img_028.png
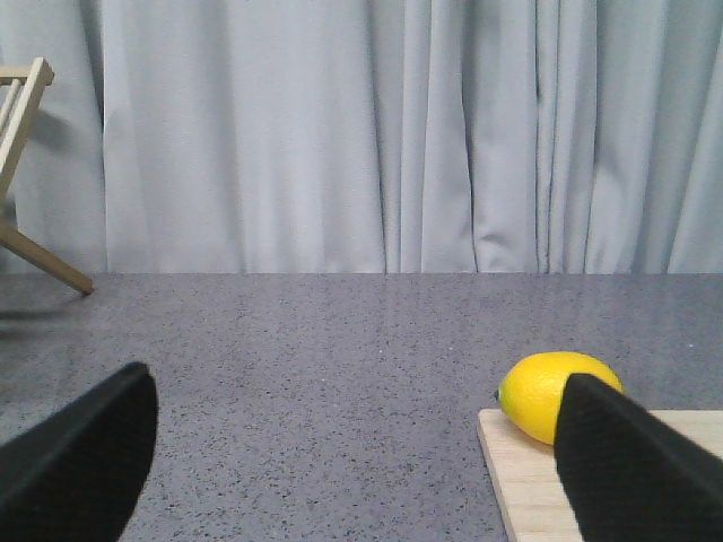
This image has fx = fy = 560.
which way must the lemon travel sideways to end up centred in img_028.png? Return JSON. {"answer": "left"}
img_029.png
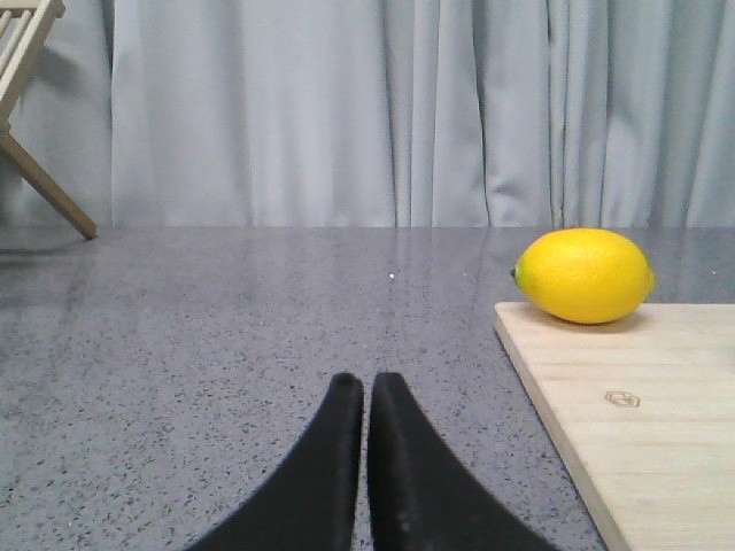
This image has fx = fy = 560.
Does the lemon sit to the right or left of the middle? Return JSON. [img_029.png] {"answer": "right"}
